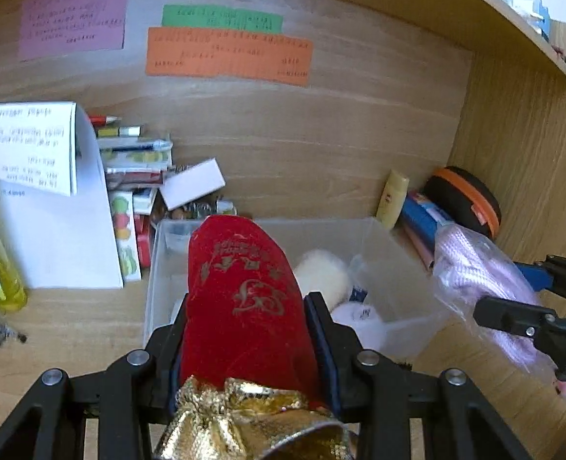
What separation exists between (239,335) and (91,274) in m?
0.285

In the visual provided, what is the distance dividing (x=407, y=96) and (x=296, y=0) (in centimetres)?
23.0

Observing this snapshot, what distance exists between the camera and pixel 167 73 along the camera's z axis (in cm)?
30.5

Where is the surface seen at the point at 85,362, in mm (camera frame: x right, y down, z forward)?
(-177, 123, 211)

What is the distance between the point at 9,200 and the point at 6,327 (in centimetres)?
13.2

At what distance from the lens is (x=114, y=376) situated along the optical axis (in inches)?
2.52

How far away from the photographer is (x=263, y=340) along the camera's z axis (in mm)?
75

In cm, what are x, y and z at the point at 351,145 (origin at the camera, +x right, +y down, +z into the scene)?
(10.6, -12.8, 43.8)

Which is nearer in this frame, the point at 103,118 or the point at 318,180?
the point at 103,118

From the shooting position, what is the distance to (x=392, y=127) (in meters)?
0.441

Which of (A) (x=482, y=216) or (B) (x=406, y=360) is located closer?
(B) (x=406, y=360)

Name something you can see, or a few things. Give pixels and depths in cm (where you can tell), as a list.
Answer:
- clear plastic bin (410,325)
- red velvet pouch (245,295): 8.4 cm
- lanyard (479,276): 13.9 cm

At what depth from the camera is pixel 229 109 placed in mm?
355

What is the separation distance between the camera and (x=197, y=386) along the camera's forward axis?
2.33 inches

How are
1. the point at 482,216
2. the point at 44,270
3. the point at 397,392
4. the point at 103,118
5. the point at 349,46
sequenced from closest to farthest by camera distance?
the point at 397,392 → the point at 44,270 → the point at 103,118 → the point at 349,46 → the point at 482,216

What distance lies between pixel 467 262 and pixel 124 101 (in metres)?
0.377

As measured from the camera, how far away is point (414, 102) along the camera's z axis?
42.6 cm

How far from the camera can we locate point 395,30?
1.143 ft
